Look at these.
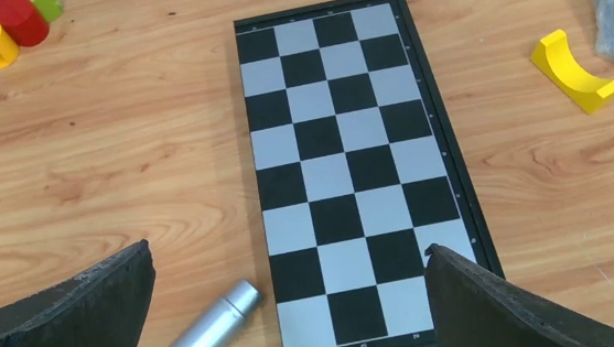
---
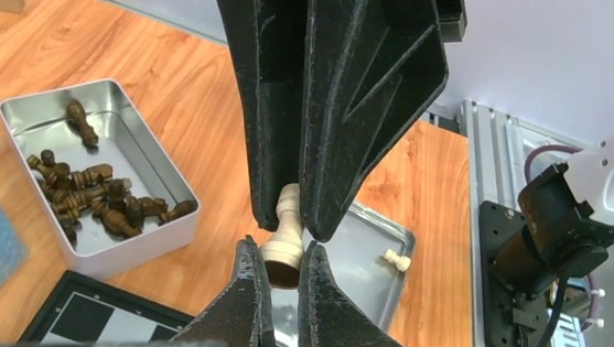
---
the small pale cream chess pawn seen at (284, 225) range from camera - 14.6 cm
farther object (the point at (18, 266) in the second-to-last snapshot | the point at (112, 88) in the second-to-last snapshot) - the point at (112, 88) in the second-to-last snapshot
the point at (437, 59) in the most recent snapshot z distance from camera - 16.9 cm
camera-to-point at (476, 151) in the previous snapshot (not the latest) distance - 41.4 cm
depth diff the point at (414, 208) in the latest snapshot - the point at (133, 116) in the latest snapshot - 8.8 cm
